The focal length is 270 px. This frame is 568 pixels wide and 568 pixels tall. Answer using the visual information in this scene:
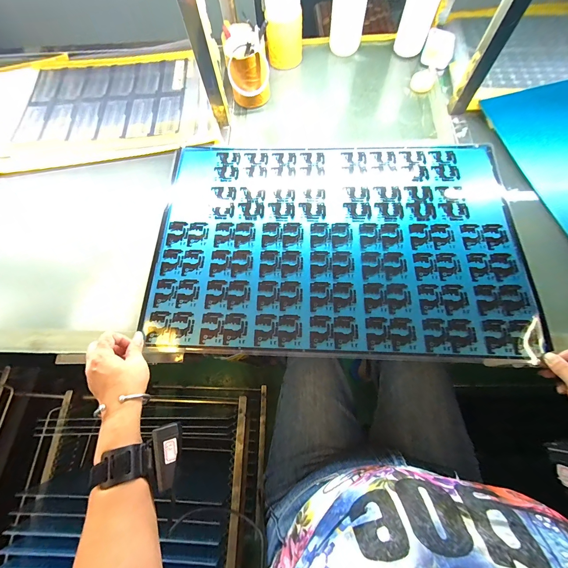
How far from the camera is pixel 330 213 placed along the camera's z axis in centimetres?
49.2

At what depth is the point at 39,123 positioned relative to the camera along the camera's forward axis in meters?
0.602

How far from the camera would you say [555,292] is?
470mm

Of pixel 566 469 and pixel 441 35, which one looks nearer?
pixel 566 469

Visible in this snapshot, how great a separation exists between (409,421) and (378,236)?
347 mm

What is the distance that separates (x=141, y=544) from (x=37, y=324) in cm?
38.6

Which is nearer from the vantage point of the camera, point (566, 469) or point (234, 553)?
point (566, 469)

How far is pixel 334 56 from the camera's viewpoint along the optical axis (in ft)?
2.059

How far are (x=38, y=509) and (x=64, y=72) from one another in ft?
3.181

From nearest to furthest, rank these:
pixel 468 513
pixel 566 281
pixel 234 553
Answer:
pixel 468 513 → pixel 566 281 → pixel 234 553

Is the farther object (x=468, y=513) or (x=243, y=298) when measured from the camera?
(x=243, y=298)

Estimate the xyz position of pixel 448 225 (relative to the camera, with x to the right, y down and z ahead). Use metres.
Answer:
(0.292, -0.103, 0.472)

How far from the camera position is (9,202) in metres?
0.544

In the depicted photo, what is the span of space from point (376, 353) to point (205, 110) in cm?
60.7

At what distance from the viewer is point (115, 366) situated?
1.168 feet

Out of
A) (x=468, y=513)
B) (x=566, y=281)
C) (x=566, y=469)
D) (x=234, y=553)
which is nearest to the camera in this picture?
(x=468, y=513)

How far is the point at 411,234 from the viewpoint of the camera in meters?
0.472

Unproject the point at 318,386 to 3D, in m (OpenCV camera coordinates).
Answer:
(0.068, 0.204, 0.528)

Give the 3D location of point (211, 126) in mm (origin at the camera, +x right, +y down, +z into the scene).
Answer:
(-157, -338, 571)

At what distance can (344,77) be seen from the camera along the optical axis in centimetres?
64.3

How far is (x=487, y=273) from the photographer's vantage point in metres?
0.443

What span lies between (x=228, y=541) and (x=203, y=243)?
579 millimetres

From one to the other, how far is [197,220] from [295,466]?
47.4 cm
